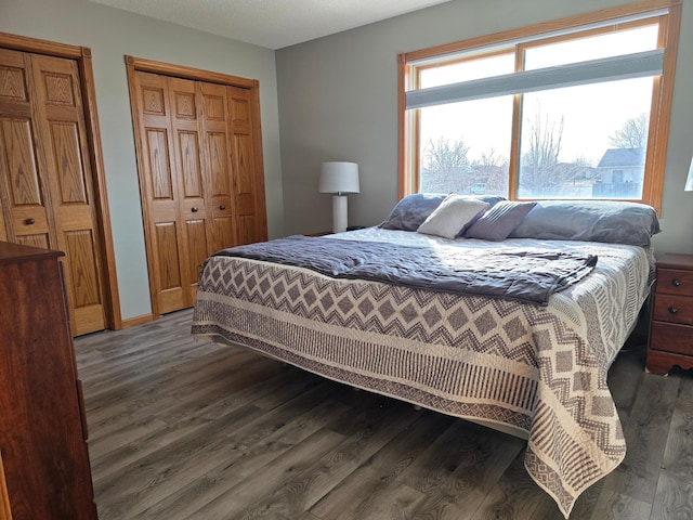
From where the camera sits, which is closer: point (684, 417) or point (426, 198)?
point (684, 417)

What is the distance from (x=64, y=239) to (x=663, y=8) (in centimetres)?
419

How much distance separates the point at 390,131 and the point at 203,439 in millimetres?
2851

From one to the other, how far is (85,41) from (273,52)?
181 cm

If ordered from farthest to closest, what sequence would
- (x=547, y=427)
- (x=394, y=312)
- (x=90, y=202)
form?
1. (x=90, y=202)
2. (x=394, y=312)
3. (x=547, y=427)

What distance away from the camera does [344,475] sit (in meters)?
1.71

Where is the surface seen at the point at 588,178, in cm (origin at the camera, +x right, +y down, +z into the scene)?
(168, -57, 310)

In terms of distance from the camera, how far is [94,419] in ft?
7.08

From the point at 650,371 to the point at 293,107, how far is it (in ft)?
12.0

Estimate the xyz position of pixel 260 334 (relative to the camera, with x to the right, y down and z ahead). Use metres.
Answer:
(-0.43, 0.37, 2.23)

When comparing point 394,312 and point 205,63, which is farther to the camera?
point 205,63

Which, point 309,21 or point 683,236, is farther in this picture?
point 309,21

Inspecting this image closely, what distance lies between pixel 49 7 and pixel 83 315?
2144 millimetres

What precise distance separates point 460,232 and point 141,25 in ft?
9.53

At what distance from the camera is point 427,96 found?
3.63m

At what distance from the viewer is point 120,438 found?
1.99m

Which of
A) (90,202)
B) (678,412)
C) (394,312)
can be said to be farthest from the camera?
(90,202)

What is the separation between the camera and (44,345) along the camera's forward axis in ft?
3.65

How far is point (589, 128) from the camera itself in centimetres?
307

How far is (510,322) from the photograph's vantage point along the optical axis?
4.87 feet

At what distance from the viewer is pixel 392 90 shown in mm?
3791

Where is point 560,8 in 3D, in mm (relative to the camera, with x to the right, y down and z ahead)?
(1427, -1680, 2984)

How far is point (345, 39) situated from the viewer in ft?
13.1
